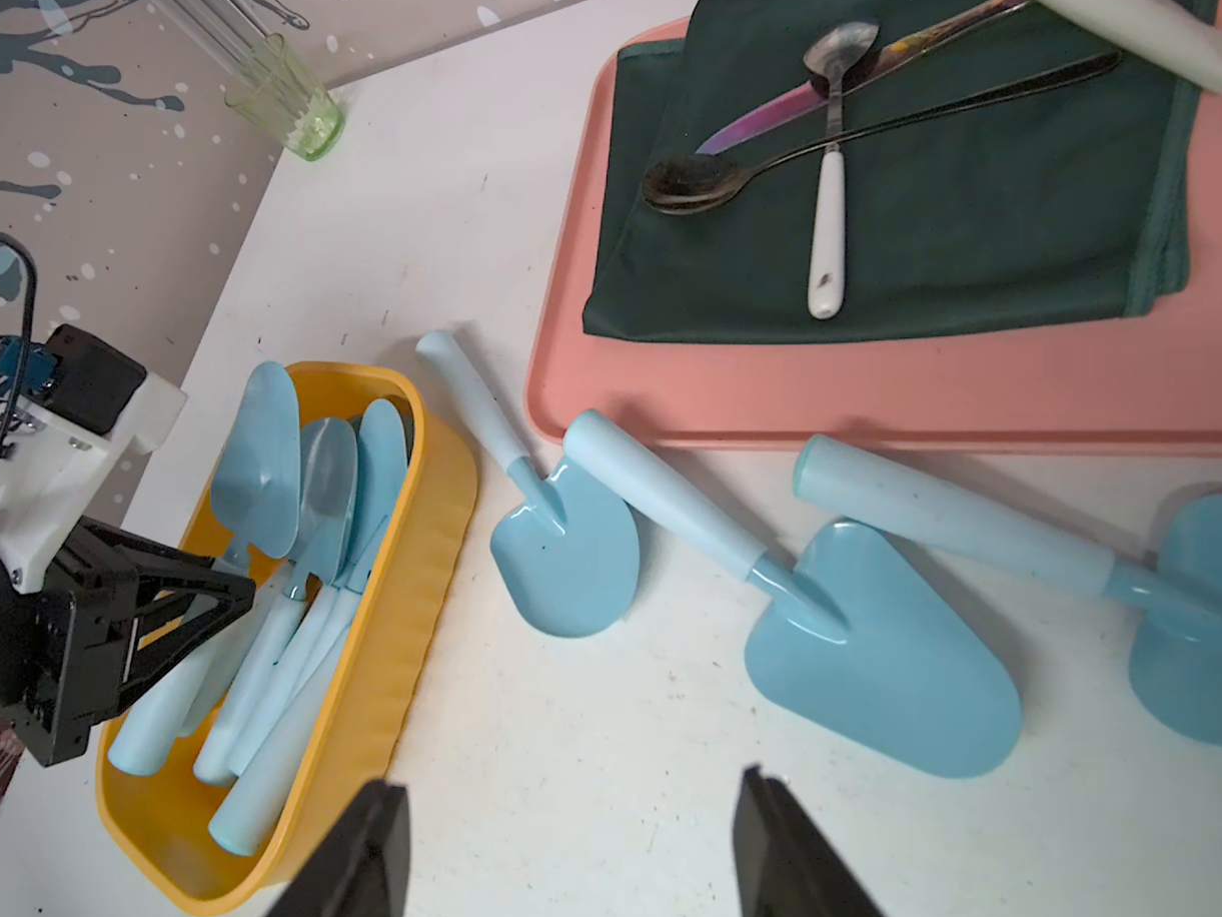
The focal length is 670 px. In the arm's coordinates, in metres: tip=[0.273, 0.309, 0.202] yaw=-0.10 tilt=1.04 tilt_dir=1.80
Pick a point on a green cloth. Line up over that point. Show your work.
Green cloth: pixel (1017, 210)
Where the gripper would land: (823, 818)
Error right in the image ≈ 0.116 m
Error up in the image ≈ 0.209 m
Image right, in the arm's axes = (cos(yaw), sin(yaw)) = (cos(-0.10), sin(-0.10)) = (0.995, -0.100)
Image up, in the arm's axes = (-sin(yaw), cos(yaw)) = (0.100, 0.995)
Move = error right * image right + error up * image up = 0.116 * (0.995, -0.100) + 0.209 * (0.100, 0.995) = (0.136, 0.196) m
Goal = tip + move = (0.273, 0.309) + (0.136, 0.196) = (0.409, 0.505) m
Length of the move = sqrt(0.136^2 + 0.196^2) = 0.239 m
Already lined up (within 0.02 m)? 0.239 >= 0.02, so no
